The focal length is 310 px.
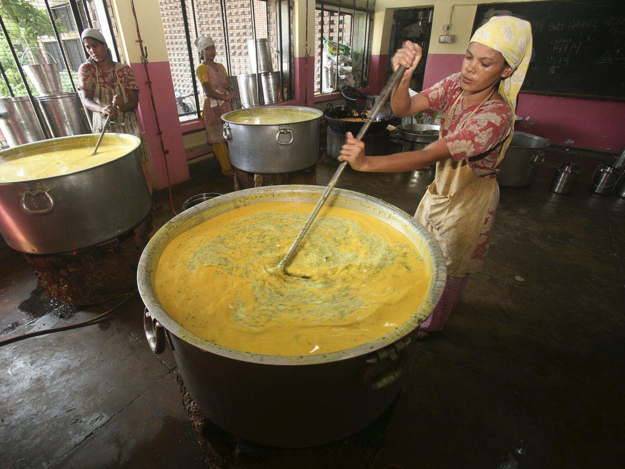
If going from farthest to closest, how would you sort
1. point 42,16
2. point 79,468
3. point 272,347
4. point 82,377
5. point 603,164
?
point 603,164 → point 42,16 → point 82,377 → point 79,468 → point 272,347

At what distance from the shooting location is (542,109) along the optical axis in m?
7.26

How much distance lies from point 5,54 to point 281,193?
3646 millimetres

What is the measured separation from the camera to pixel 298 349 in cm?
108

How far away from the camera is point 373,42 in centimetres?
931

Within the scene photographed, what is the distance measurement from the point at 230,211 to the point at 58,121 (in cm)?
310

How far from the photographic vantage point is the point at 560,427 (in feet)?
6.25

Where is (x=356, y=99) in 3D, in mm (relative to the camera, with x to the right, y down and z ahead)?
(1092, -3432, 7844)

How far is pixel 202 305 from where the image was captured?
127 cm

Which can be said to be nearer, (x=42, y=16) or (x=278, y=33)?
(x=42, y=16)

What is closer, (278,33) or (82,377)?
(82,377)

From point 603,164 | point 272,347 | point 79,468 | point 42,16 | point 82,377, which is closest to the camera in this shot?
point 272,347

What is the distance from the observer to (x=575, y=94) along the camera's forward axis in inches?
265

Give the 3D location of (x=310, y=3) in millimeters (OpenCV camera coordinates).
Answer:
(-64, -4810, 6389)

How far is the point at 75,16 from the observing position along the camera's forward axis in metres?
3.65

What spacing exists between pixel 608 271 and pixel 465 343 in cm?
213

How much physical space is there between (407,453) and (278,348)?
50.8 inches

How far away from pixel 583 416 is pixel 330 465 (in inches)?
66.8

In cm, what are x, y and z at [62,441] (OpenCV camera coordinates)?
(-147, 121, 175)

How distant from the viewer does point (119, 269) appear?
103 inches

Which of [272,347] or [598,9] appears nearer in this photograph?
[272,347]

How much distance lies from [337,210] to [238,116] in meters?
2.73

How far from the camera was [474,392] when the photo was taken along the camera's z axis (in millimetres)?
2088
